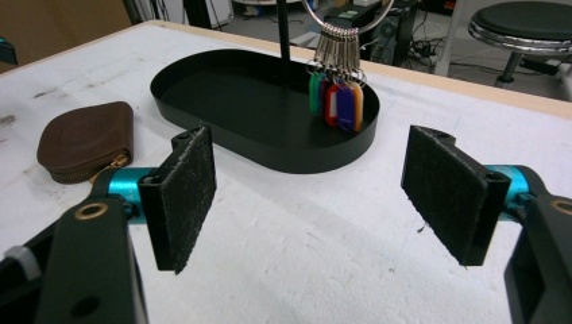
> I'd like the distance from the camera to the tray at x=203, y=101.
Close to 38.0 centimeters.
> In this picture, how far from the camera is the surface at x=354, y=227?
22.4 centimeters from the camera.
> Distance from camera: which is greater, the pouch at x=84, y=142 or the surface at x=292, y=57?
The surface at x=292, y=57 is deeper.
> Please estimate how far the tray at x=203, y=101 lies from the tags at x=337, y=101.
~18.4 centimeters
> Which of these is closer to the viewer: the surface at x=378, y=139 or the surface at x=254, y=230?
I'd say the surface at x=254, y=230.
> Quick check: how far is the pouch at x=84, y=142 from the surface at x=254, y=230?
I'd say 20.1 centimeters.
> Checking: how far is the surface at x=112, y=145 from my camera right now?
Roughly 28.7 centimeters.
